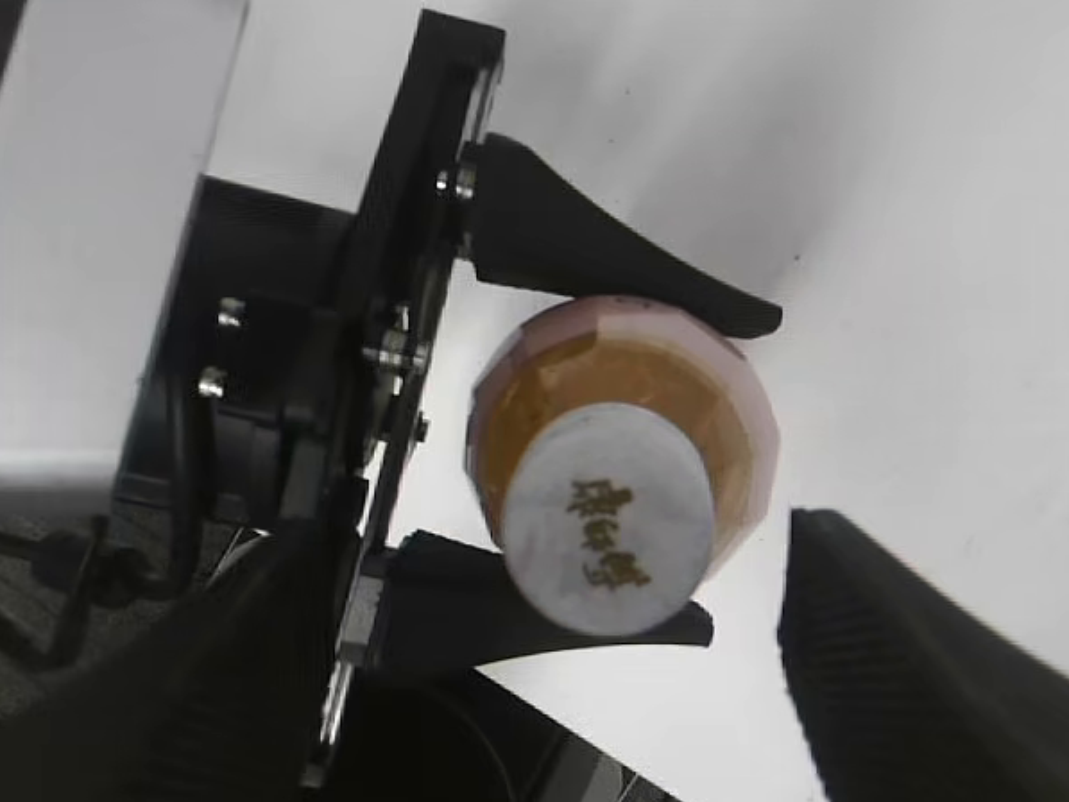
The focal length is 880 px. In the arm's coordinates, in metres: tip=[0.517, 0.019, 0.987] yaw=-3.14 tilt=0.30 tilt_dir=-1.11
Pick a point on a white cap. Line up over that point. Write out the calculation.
White cap: pixel (609, 509)
Spot straight below the gripper: (559, 581)
Gap right in the picture ≈ 0.006 m
Gap up in the picture ≈ 0.010 m
Picture right, in the arm's axes = (cos(yaw), sin(yaw)) = (cos(-3.14), sin(-3.14)) = (-1.000, -0.002)
Picture up, in the arm's axes = (-sin(yaw), cos(yaw)) = (0.002, -1.000)
Move = gap right × picture right + gap up × picture up = 0.006 × (-1.000, -0.002) + 0.010 × (0.002, -1.000) = (-0.006, -0.010) m
New position = tip + move = (0.517, 0.019) + (-0.006, -0.010) = (0.511, 0.009) m
Distance to move = √((-0.006)² + (-0.010)²) = 0.012 m
Already lined up (within 0.02 m)? 0.012 < 0.02, so yes
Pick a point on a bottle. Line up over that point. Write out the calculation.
Bottle: pixel (622, 452)
Spot straight below the gripper: (559, 581)
Gap right in the picture ≈ 0.008 m
Gap up in the picture ≈ 0.018 m
Picture right, in the arm's axes = (cos(yaw), sin(yaw)) = (cos(-3.14), sin(-3.14)) = (-1.000, -0.002)
Picture up, in the arm's axes = (-sin(yaw), cos(yaw)) = (0.002, -1.000)
Move = gap right × picture right + gap up × picture up = 0.008 × (-1.000, -0.002) + 0.018 × (0.002, -1.000) = (-0.008, -0.018) m
New position = tip + move = (0.517, 0.019) + (-0.008, -0.018) = (0.509, 0.001) m
Distance to move = √((-0.008)² + (-0.018)²) = 0.01970 m
Already lined up (within 0.02 m)? 0.01970 < 0.02, so yes
